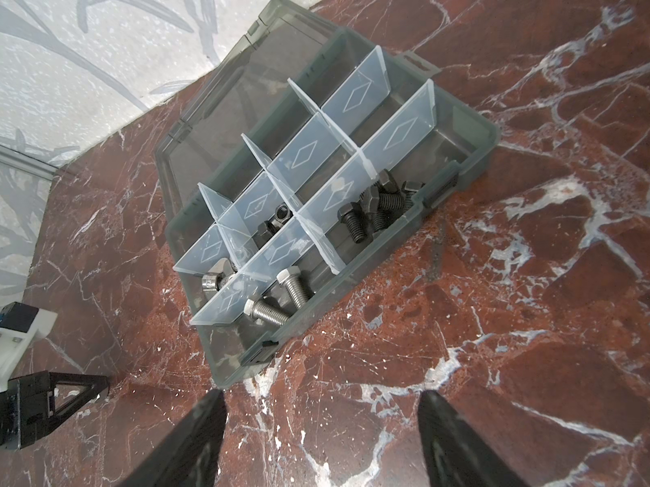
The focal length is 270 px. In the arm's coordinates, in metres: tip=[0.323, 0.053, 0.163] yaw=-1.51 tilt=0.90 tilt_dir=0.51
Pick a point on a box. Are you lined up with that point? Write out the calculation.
Box: at (483, 139)
Spot straight below the gripper: (404, 366)
Offset right in the picture ≈ 0.081 m
Offset up in the picture ≈ 0.154 m
Picture right, in the arm's axes = (cos(yaw), sin(yaw)) = (cos(-1.51), sin(-1.51)) = (0.061, -0.998)
Picture up, in the arm's axes = (-sin(yaw), cos(yaw)) = (0.998, 0.061)
Move = offset right × picture right + offset up × picture up = 0.081 × (0.061, -0.998) + 0.154 × (0.998, 0.061) = (0.159, -0.071) m
New position = tip + move = (0.323, 0.053) + (0.159, -0.071) = (0.482, -0.018) m
Length of the move = √(0.159² + (-0.071)²) = 0.174 m
Lined up (within 0.02 m)? 0.174 ≥ 0.02, so no
